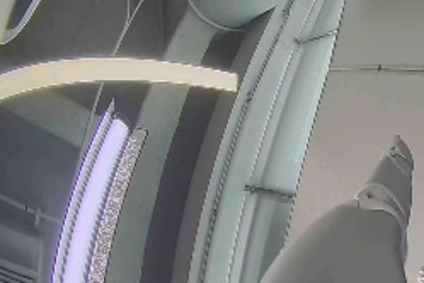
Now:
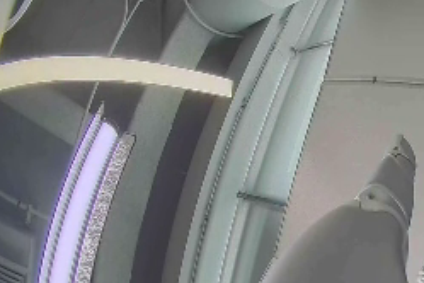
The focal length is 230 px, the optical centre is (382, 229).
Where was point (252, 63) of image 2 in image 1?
[256, 57]
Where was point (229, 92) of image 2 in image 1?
[234, 87]
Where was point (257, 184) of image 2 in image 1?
[265, 177]
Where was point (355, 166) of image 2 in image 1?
[362, 154]
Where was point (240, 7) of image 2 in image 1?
[243, 1]
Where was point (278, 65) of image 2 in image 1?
[282, 57]
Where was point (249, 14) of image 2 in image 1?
[252, 7]
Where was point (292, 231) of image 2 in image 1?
[298, 223]
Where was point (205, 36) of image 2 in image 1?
[208, 32]
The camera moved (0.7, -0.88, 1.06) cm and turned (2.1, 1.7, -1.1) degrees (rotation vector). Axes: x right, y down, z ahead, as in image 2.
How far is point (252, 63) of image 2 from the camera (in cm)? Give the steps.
Match in image 1: (256, 57)
Lens distortion: too large to triangulate
Depth by eye ≈ 159.0 cm
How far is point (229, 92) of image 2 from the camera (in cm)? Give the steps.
Match in image 1: (234, 87)
Lens distortion: too large to triangulate
Depth by eye ≈ 129.9 cm
